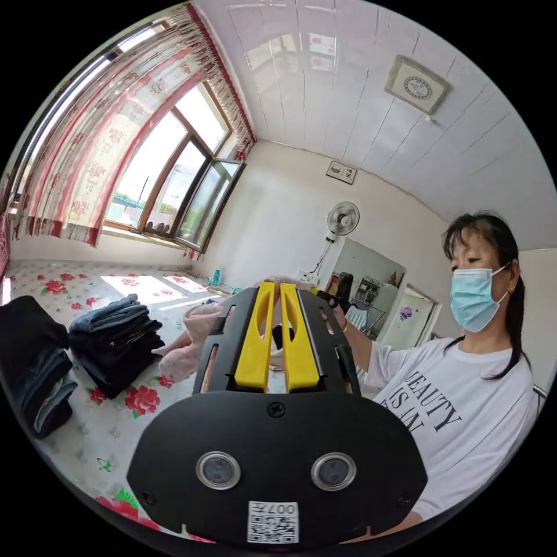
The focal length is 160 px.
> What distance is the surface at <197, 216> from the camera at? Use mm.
2417 mm, roughly.
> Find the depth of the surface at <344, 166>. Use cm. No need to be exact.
Roughly 209 cm from the viewpoint.
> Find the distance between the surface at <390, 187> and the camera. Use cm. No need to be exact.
Around 202 cm.
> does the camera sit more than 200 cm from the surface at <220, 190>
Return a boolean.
True
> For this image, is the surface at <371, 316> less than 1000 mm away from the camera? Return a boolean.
False
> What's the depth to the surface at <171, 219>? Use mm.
Approximately 2058 mm.
